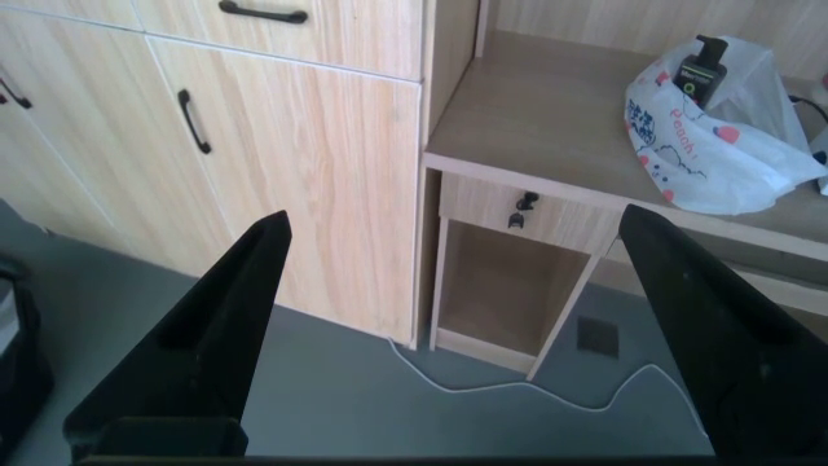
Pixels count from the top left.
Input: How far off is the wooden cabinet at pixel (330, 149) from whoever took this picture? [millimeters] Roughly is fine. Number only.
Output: 668
